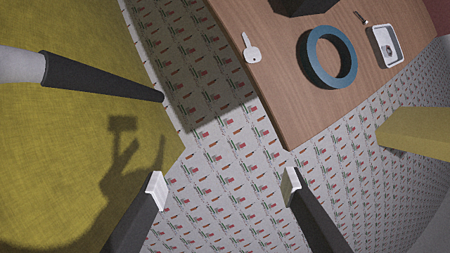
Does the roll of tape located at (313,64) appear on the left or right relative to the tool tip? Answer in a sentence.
That's right.
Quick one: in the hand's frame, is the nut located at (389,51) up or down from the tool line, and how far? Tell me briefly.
Roughly 0.121 m up.
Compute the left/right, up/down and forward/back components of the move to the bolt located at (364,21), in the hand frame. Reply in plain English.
Approximately 0.296 m to the right, 0.171 m up and 0.228 m forward.
